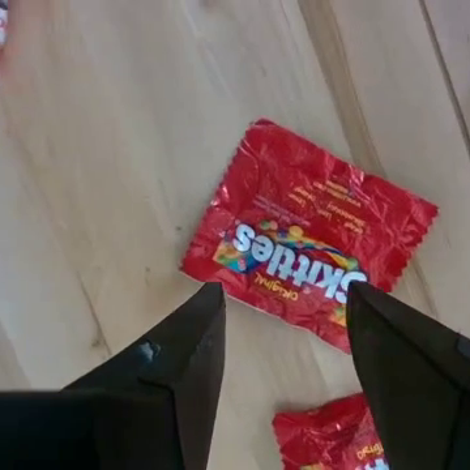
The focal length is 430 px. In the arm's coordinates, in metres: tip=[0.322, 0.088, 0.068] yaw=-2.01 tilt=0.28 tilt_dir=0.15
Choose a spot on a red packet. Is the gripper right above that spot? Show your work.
Red packet: pixel (312, 227)
Where the gripper would land: (308, 257)
Offset right in the image ≈ 0.001 m
Offset up in the image ≈ 0.013 m
Image right, in the arm's axes = (cos(yaw), sin(yaw)) = (cos(-2.01), sin(-2.01)) = (-0.425, -0.905)
Image up, in the arm's axes = (-sin(yaw), cos(yaw)) = (0.905, -0.425)
Move = offset right × image right + offset up × image up = 0.001 × (-0.425, -0.905) + 0.013 × (0.905, -0.425) = (0.011, -0.006) m
Target = tip + move = (0.322, 0.088) + (0.011, -0.006) = (0.333, 0.082) m
Distance to move = √(0.011² + (-0.006)²) = 0.013 m
Lined up (within 0.02 m)? 0.013 < 0.02, so yes
